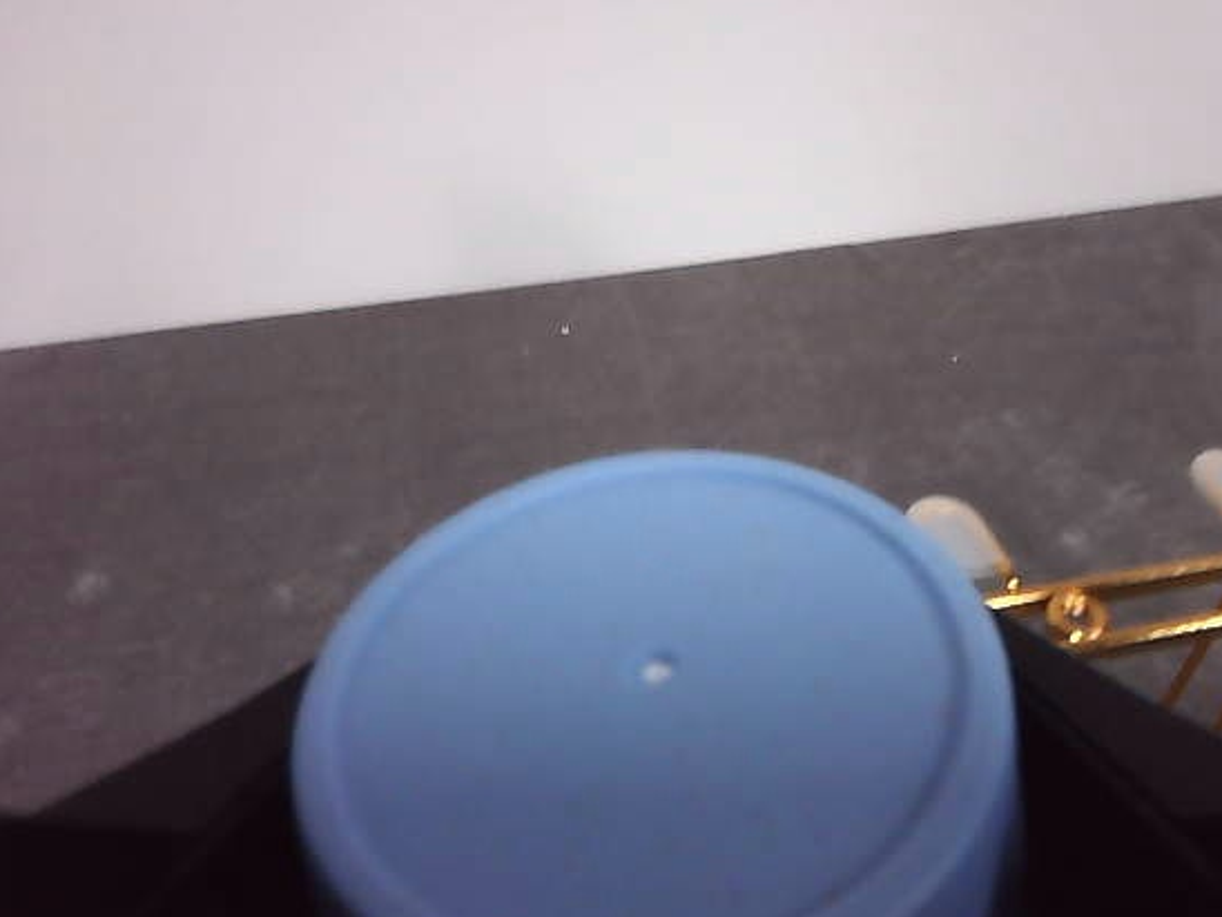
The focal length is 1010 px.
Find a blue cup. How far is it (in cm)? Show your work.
Location: (674, 697)
Opposite edges: (304, 698), (1009, 698)
Span in the image = 1009 − 304 = 705 px
True span ≈ 5.8 cm
Depth = focal length × true span / span in the image = 1010 × 5.8 / 705 = 8.3 cm
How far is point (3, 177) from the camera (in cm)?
49.9
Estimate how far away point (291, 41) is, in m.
0.502
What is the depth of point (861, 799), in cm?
7.5
